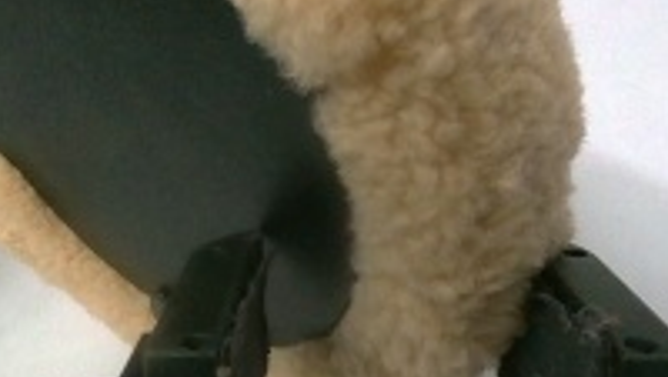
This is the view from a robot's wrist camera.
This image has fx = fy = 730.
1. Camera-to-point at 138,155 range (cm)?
About 11.3cm
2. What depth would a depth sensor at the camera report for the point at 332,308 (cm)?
About 9.9cm
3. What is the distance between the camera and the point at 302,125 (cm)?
About 8.3cm
